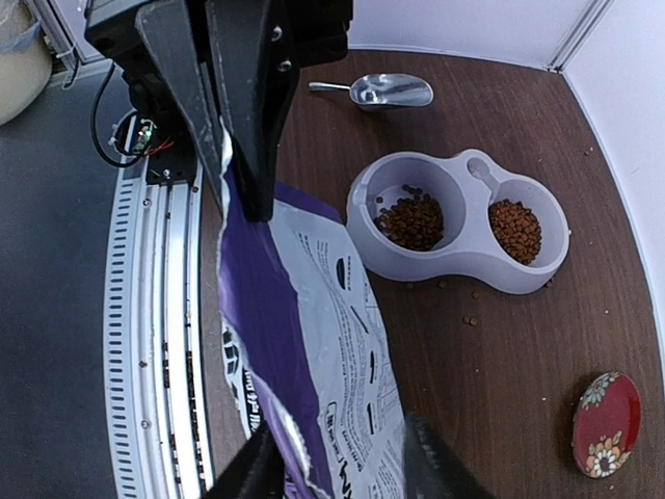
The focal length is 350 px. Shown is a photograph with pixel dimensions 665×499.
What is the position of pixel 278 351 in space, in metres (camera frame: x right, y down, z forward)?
(-0.016, 0.028, 0.092)

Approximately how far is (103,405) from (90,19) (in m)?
0.408

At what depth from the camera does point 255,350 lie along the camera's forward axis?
7.7cm

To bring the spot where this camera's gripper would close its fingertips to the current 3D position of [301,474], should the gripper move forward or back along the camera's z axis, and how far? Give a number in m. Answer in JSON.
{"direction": "back", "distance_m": 0.023}

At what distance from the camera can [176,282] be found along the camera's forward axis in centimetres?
38.7

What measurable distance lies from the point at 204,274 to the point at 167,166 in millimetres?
159

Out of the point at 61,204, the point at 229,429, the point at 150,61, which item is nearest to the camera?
the point at 150,61

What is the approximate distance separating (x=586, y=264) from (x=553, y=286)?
8.5 centimetres

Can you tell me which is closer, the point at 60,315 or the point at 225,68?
the point at 225,68

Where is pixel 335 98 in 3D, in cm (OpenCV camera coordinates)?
(-0.4, -22.3, 49.8)

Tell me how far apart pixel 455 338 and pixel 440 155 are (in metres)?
0.254

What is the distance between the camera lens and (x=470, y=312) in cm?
40.8

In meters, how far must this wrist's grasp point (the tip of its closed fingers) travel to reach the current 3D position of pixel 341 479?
0.038

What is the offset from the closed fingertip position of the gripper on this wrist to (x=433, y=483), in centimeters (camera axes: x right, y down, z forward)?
(1.8, -0.6, -3.3)

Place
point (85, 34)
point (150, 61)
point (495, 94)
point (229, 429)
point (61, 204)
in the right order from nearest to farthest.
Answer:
point (85, 34), point (150, 61), point (229, 429), point (61, 204), point (495, 94)

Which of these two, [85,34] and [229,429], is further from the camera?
[229,429]

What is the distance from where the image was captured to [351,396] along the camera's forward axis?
0.152 m

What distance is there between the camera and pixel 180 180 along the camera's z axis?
422 millimetres

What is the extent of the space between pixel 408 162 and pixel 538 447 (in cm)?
40.8

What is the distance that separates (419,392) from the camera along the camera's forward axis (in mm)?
371

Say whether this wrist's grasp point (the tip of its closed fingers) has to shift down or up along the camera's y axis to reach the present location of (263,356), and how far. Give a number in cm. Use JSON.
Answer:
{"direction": "up", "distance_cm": 2.8}

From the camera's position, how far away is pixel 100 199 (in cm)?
40.8

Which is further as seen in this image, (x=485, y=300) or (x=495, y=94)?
(x=495, y=94)

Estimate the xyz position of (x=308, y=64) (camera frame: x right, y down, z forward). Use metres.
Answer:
(-0.014, -0.083, 0.147)

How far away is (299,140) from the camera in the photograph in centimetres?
46.6

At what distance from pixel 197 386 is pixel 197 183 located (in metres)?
0.252

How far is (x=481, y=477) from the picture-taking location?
0.340 metres
